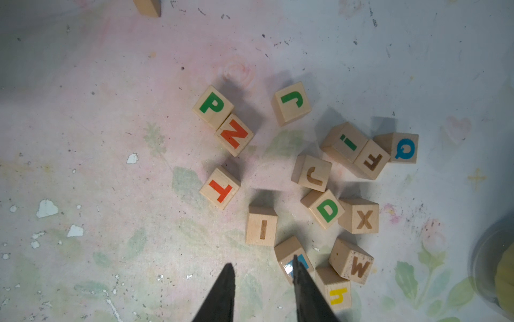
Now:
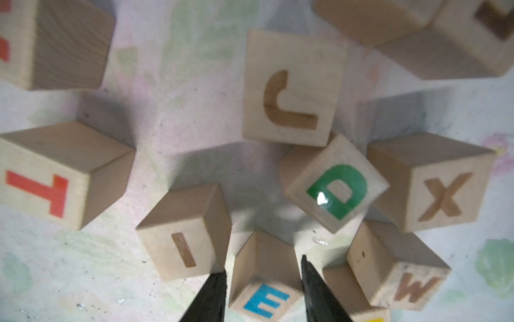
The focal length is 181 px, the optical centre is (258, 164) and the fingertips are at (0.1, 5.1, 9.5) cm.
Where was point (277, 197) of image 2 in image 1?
[297, 217]
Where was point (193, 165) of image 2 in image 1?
[263, 194]
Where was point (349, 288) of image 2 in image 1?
[329, 275]
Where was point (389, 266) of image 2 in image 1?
[347, 252]
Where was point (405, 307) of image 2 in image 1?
[356, 280]
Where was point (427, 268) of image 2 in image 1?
[363, 255]
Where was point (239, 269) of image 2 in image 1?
[278, 251]
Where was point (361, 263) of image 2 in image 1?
[336, 259]
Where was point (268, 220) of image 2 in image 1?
[291, 230]
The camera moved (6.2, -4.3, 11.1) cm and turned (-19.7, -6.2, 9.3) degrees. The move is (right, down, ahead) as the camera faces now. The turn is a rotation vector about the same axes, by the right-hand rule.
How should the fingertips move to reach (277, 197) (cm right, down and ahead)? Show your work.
Same point in image 1: (297, 217)
Lens distortion: small, but non-square pixels can throw off triangulation
Estimated depth ≈ 10.3 cm
Right of the camera ≈ 1.1 cm
Down from the camera ≈ 1.7 cm
From the fingertips = (right, down, depth) - fingertips = (1.1, 1.7, 10.3) - (0.1, 5.1, 9.5) = (1.0, -3.4, 0.8) cm
Between the fingers? no
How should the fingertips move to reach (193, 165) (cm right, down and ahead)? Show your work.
Same point in image 1: (263, 194)
Lens distortion: small
Corrected for the turn = (263, 194) rotated by (19.7, 6.2, -9.3) degrees = (283, 128)
Shift in x = 283 - 193 = 90 px
Pixels from centre = 283 - 258 = 25 px
Depth = (focal length · move right - pixels from centre · move ahead) / shift = (181 · 6.2 - 25 · 11.1) / 90 = (1122.2 - 277.5) / 90 = 844.7 / 90 = 9.4 cm
Right of the camera = (x - centre x) · depth / focal length = (193 - 258) · 9.4 / 181 = -3.4 cm
Down from the camera = (y - centre y) · depth / focal length = (165 - 164) · 9.4 / 181 = 0.1 cm
From the fingertips = (right, down, depth) - fingertips = (-3.4, 0.1, 9.4) - (0.1, 5.1, 9.5) = (-3.5, -5.0, -0.1) cm
Between the fingers? no
